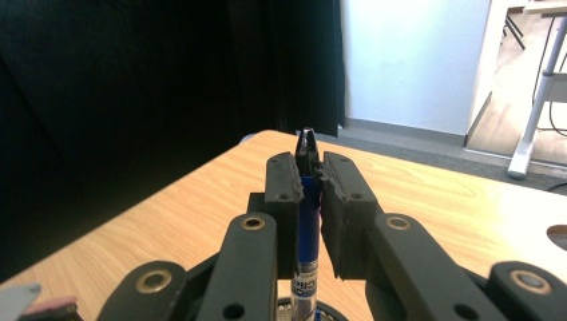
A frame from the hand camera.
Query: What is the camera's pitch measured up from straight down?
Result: approx. 62 degrees
